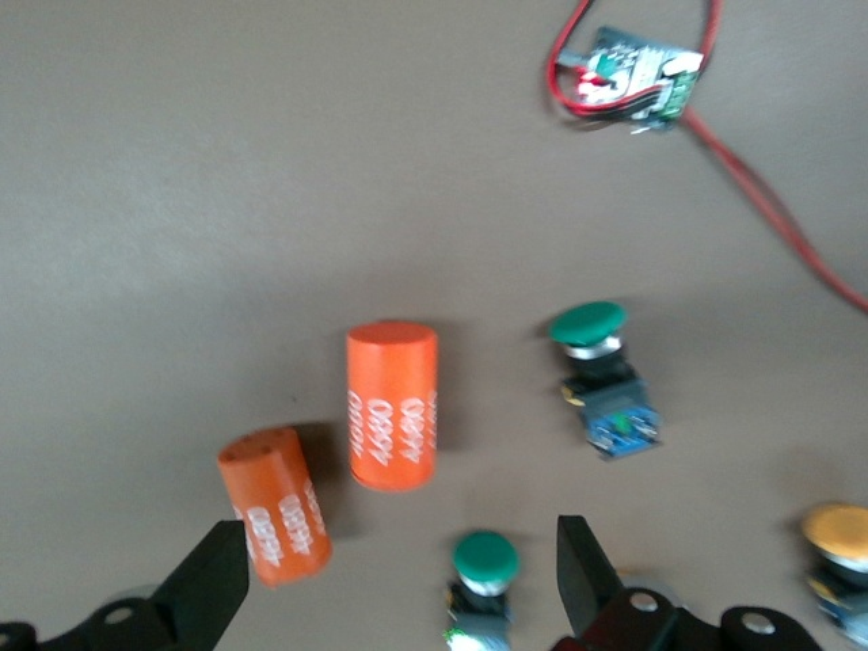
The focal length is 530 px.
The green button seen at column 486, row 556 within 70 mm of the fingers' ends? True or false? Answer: False
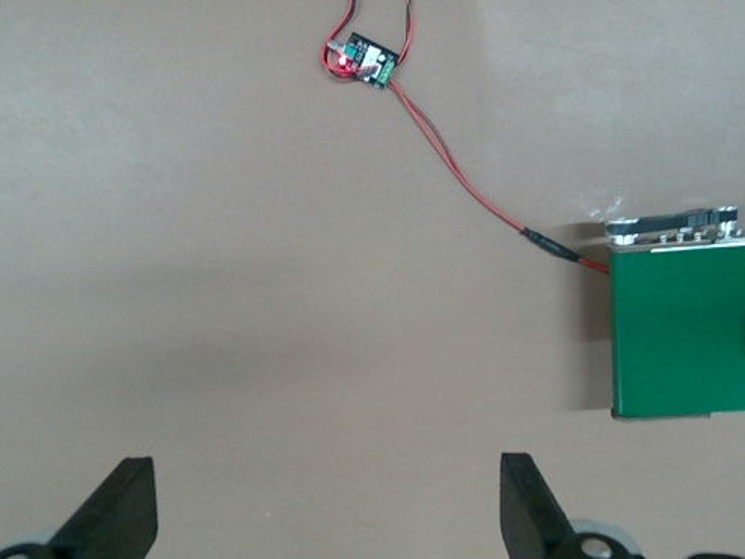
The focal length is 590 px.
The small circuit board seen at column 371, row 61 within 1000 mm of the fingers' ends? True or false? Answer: True
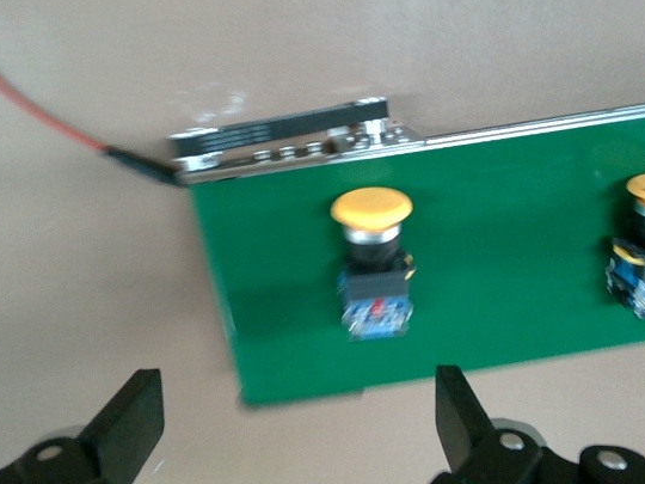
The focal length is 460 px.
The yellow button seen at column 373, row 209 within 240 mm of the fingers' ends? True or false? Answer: True
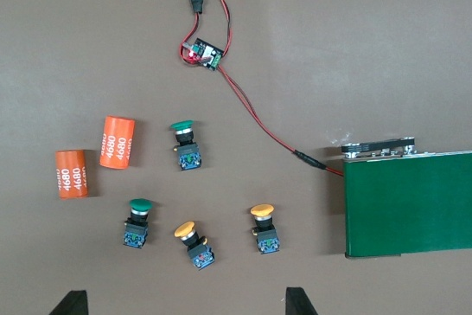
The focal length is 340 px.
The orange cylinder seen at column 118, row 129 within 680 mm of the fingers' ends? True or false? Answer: True
